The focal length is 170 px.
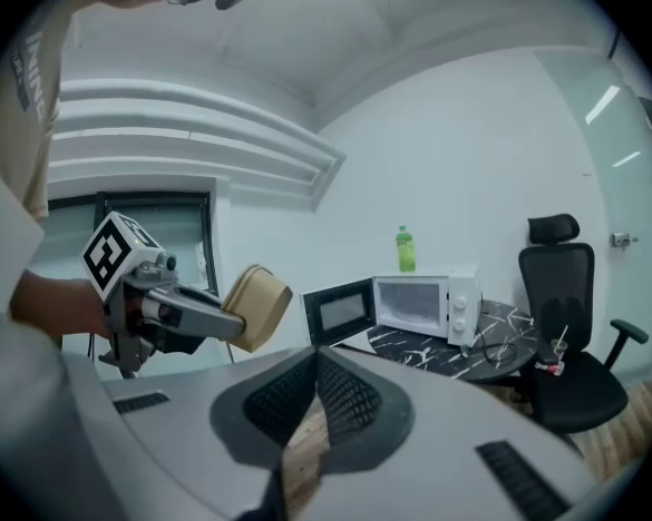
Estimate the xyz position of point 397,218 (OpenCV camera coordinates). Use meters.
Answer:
(0.543, -0.318, 1.211)

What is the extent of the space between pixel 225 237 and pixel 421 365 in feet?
4.266

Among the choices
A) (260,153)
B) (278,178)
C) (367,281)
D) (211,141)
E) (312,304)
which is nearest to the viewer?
(312,304)

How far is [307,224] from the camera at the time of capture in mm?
1717

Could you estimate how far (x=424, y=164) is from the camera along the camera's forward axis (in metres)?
1.013

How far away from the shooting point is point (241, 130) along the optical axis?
91.4 cm

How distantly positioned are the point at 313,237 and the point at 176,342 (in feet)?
5.432

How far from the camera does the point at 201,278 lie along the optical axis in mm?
1195

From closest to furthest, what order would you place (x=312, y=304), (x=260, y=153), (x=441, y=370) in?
(x=441, y=370) → (x=312, y=304) → (x=260, y=153)

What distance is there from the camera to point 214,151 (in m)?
1.034

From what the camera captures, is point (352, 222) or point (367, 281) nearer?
point (367, 281)

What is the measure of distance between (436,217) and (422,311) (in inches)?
26.66

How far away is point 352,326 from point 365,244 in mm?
873

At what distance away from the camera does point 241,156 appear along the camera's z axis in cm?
118.8

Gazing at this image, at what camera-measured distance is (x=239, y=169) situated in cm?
125.7

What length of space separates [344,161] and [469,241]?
1.227 metres

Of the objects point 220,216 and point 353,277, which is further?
point 353,277

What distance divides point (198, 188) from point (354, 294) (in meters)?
1.422

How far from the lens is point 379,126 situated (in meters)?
1.171

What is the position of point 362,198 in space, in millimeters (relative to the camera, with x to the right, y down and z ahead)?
(318, -532, 1386)

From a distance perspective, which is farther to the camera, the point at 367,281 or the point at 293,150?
the point at 293,150

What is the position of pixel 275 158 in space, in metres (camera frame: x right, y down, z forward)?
(-0.452, -0.937, 1.365)

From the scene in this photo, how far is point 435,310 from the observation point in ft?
2.245
